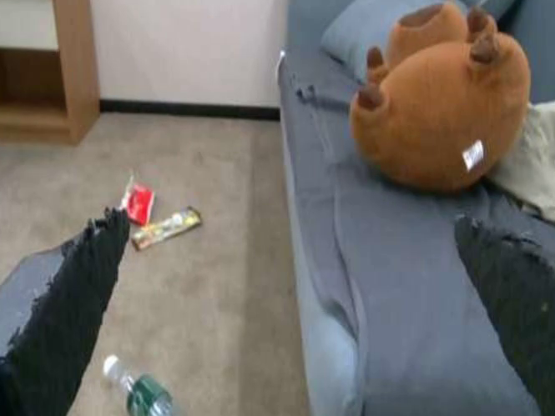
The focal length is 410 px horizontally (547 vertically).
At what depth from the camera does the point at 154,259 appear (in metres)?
1.089

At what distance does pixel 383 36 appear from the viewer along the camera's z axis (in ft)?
3.999

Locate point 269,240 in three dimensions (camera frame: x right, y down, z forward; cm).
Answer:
(-2.4, 7.3, 120.9)

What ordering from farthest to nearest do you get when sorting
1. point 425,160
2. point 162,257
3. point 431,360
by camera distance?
point 162,257 > point 425,160 > point 431,360

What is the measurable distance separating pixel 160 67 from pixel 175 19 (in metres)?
0.173

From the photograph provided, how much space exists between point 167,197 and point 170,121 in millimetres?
566

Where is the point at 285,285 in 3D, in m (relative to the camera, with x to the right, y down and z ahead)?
(0.022, 0.153, 1.066)

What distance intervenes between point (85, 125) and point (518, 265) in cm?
179.8

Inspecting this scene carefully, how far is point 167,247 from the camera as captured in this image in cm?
113.9

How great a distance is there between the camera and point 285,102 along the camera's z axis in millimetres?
1133

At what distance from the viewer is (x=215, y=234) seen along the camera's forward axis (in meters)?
1.204

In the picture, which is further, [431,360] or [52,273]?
[431,360]

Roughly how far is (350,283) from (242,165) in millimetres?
1079

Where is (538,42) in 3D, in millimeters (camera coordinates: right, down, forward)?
(703, -333, 1132)

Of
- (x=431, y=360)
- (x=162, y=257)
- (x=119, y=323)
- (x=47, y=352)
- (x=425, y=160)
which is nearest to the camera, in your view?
(x=47, y=352)

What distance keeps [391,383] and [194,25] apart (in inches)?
62.61

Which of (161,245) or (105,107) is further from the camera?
(105,107)

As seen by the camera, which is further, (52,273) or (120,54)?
(120,54)

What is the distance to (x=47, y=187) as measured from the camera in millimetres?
1316

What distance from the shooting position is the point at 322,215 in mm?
657

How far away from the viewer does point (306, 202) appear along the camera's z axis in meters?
0.692

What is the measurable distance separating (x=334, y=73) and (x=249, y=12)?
2.184 feet

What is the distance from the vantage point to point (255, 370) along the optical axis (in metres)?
0.851
